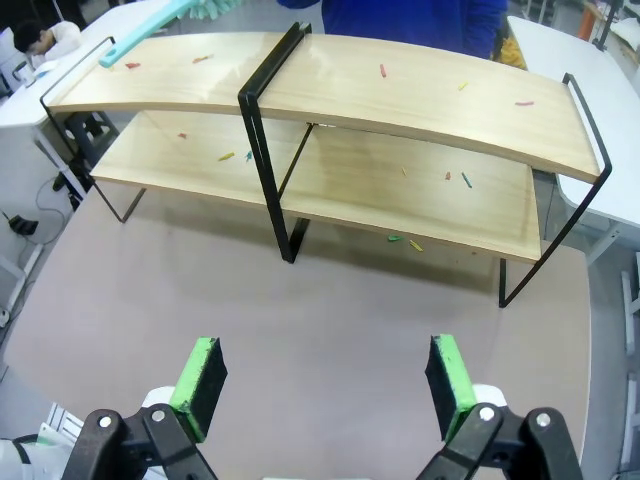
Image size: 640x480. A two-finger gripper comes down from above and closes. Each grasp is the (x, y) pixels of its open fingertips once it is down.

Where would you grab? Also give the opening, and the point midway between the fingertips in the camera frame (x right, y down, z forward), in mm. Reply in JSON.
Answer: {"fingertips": [[255, 62], [302, 63]], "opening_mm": 64, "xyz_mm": [-53, -235, 419]}

